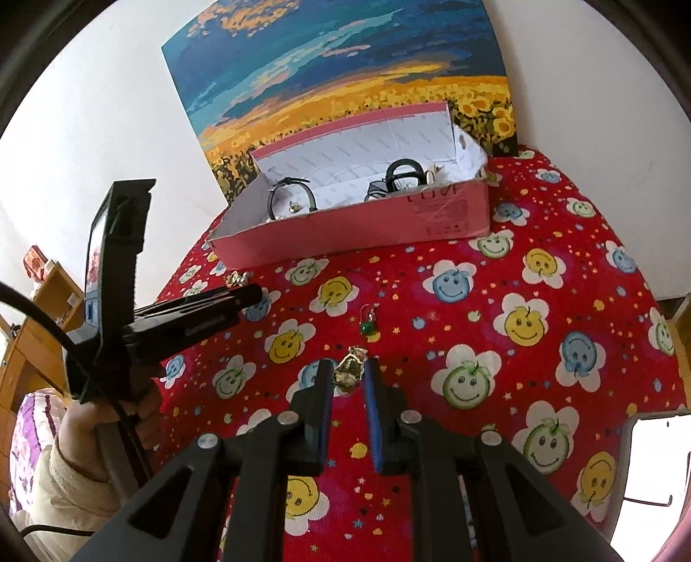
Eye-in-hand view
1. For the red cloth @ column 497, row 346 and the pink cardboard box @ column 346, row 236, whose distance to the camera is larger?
the pink cardboard box
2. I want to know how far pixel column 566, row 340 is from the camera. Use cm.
approx. 11.6 centimeters
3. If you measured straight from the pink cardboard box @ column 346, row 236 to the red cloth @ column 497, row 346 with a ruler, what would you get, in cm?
approx. 14.5 centimeters
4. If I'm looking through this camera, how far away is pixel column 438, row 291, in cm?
approx. 17.4 centimeters
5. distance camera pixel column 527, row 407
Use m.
approx. 0.105 meters
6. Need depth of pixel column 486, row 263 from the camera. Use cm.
approx. 17.4 centimeters
